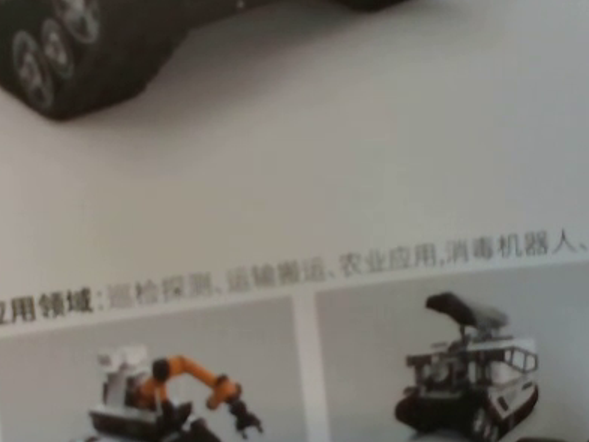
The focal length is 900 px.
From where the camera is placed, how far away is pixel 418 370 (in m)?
0.112

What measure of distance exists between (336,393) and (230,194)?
0.090ft

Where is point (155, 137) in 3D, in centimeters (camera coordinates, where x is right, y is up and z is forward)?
(-1.6, 1.0, 10.6)

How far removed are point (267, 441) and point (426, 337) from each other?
0.024 m

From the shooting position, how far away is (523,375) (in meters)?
0.116

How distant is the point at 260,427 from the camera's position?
107 mm

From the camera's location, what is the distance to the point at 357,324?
110mm

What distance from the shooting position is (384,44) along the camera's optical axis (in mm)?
114

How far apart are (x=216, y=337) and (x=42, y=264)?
0.022 metres

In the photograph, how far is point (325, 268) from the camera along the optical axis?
0.360 feet

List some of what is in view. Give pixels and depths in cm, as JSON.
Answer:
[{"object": "sheet", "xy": [276, 165], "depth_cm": 10.9}]

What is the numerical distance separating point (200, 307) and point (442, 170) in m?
0.035

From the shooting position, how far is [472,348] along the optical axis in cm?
11.4

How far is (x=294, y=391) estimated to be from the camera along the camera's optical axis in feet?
0.355

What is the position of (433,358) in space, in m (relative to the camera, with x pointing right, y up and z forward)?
(0.017, -0.017, 0.113)
